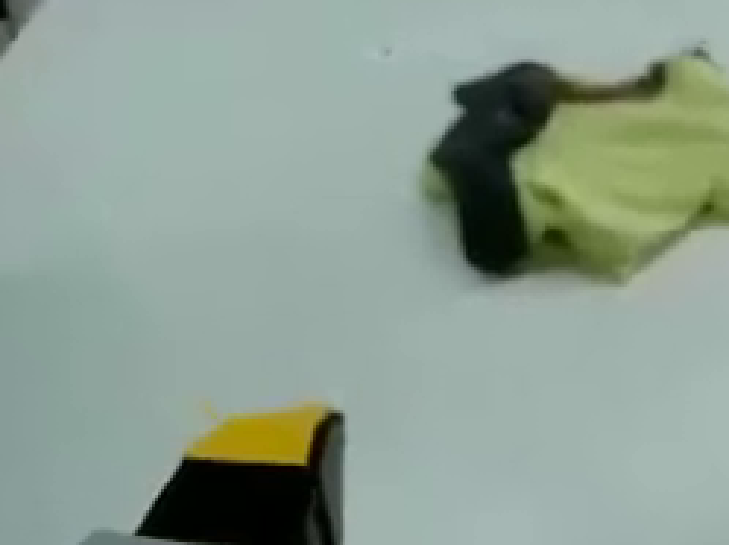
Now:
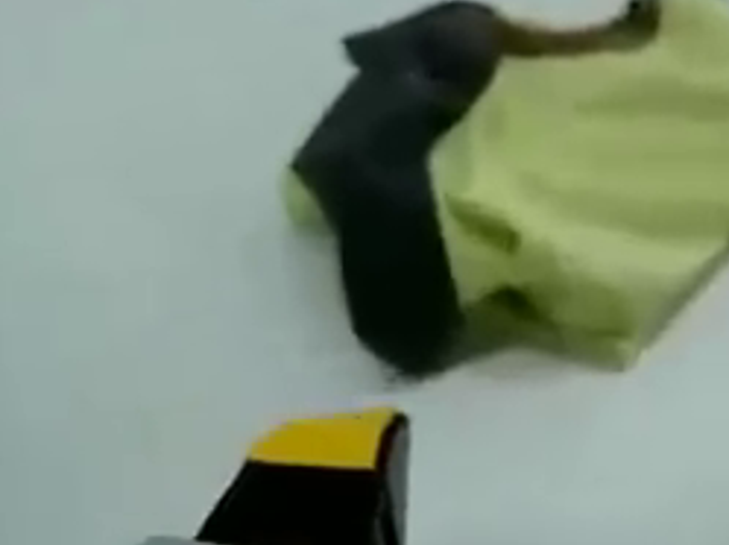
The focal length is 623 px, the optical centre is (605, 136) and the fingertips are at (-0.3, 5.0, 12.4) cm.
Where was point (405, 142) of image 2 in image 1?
[498, 151]
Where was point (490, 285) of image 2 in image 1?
[544, 228]
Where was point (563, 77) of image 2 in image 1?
[599, 116]
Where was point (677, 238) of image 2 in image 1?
[660, 213]
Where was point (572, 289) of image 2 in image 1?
[592, 233]
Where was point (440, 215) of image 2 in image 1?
[519, 190]
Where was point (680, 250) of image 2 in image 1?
[661, 220]
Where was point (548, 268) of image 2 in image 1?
[579, 220]
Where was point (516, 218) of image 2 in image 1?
[563, 192]
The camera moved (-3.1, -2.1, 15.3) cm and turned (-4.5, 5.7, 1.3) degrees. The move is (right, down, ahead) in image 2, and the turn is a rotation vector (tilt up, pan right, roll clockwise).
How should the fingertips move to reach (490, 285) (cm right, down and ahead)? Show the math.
In image 1: (544, 228)
Lens distortion: small
With the camera's turn undone = (544, 228) rotated by (4.5, -5.7, -1.3) degrees = (483, 181)
Parallax in y = 181 - 285 = -104 px
Pixels from centre = 181 - 136 = 45 px
Depth = (focal length × move down - pixels from centre × move ahead) / parallax = (623 × (-2.1) - 45 × 15.3) / (-104) = (-1308.3 - 688.5) / (-104) = -1996.8 / (-104) = 19.2 cm
Right of the camera ≈ -3.7 cm
Down from the camera ≈ 4.7 cm
From the fingertips = (right, down, depth) - fingertips = (-3.7, 4.7, 19.2) - (-0.3, 5.0, 12.4) = (-3.4, -0.3, 6.8) cm
Would closing now pinch that exact spot? no
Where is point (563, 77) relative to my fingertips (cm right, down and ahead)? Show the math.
In image 1: (599, 116)
Lens distortion: small
With the camera's turn undone = (599, 116) rotated by (4.5, -5.7, -1.3) degrees = (535, 67)
Parallax in x = 535 - 563 = -28 px
Pixels from centre = 535 - 605 = -70 px
Depth = (focal length × move right - pixels from centre × move ahead) / parallax = (623 × (-3.1) - (-70) × 15.3) / (-28) = (-1931.3 - (-1071)) / (-28) = -860.3 / (-28) = 30.7 cm
Right of the camera = (x - centre x) × depth / focal length = (563 - 605) × 30.7 / 623 = -2.1 cm
Down from the camera = (y - centre y) × depth / focal length = (77 - 136) × 30.7 / 623 = -2.9 cm
From the fingertips = (right, down, depth) - fingertips = (-2.1, -2.9, 30.7) - (-0.3, 5.0, 12.4) = (-1.8, -7.9, 18.3) cm
Would closing now pinch that exact spot? no
